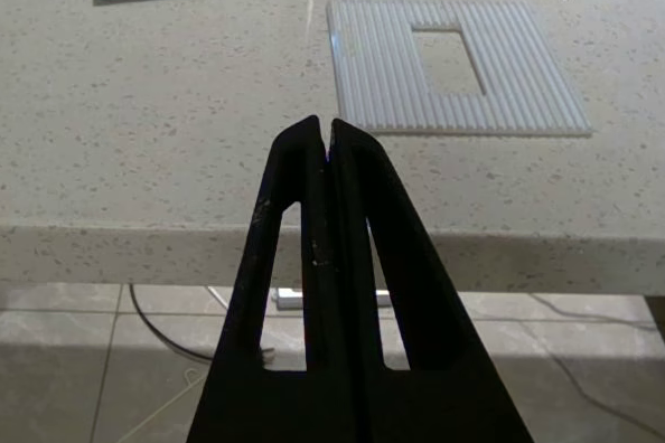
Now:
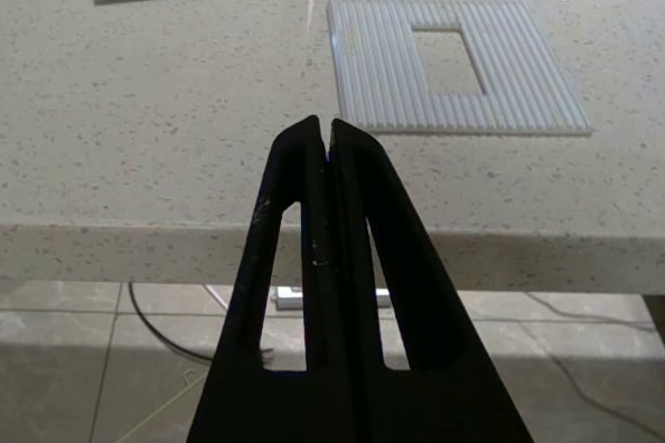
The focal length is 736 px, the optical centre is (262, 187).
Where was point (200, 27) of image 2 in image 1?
[200, 28]
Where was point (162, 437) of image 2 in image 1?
[163, 437]
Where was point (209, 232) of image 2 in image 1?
[208, 233]
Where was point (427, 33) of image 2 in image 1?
[426, 33]
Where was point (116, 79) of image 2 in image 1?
[115, 80]
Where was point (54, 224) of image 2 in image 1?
[52, 226]
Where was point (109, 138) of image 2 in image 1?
[107, 139]
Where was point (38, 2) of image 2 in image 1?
[37, 3]
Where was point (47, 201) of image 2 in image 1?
[46, 203]
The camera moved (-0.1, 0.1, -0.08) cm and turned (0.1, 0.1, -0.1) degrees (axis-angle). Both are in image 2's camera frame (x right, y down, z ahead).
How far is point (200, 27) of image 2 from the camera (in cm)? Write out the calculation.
In image 1: (200, 28)
Lens distortion: small
Without the rotation = (200, 28) rotated by (-0.1, -0.1, 0.1) degrees = (199, 29)
Shift in y = 29 - 27 = 2 px, too small to triangulate
Estimated depth ≈ 44.4 cm
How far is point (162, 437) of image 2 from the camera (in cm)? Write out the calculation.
In image 1: (163, 437)
Lens distortion: small
Without the rotation = (163, 437) rotated by (-0.1, -0.1, 0.1) degrees = (161, 438)
Shift in x = 161 - 162 = -1 px, too small to triangulate
Estimated depth ≈ 116.6 cm
